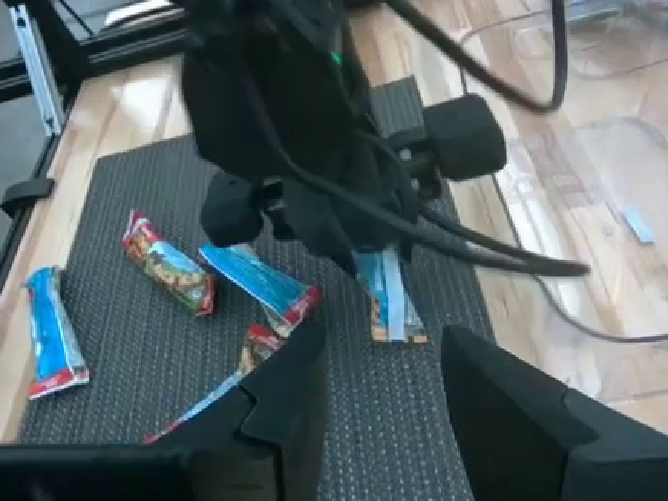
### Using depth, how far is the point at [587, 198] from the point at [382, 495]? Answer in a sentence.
The distance separating the point at [587, 198] and the point at [382, 495] is roughly 266 mm.

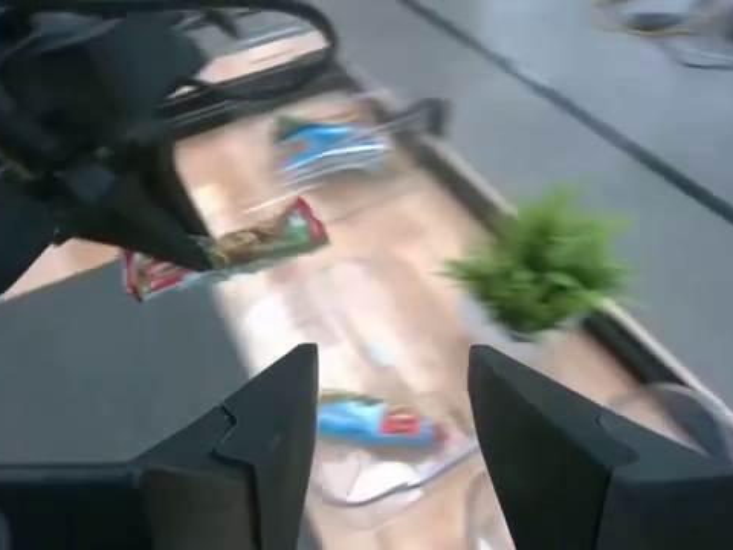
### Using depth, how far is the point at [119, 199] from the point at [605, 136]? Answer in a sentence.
The distance separating the point at [119, 199] and the point at [605, 136] is roughly 2205 mm.

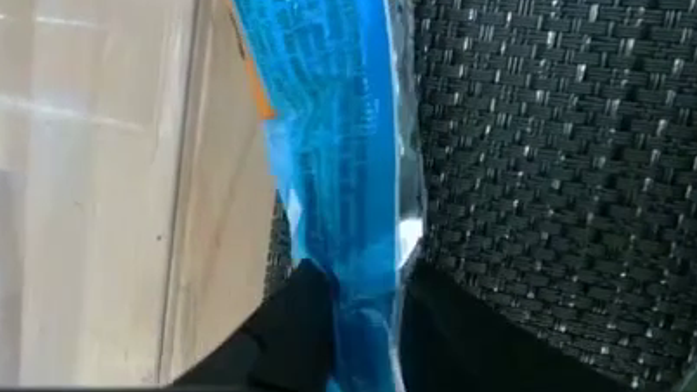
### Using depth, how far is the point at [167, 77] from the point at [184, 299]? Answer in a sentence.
The distance separating the point at [167, 77] and the point at [184, 299] is roughly 52 mm.

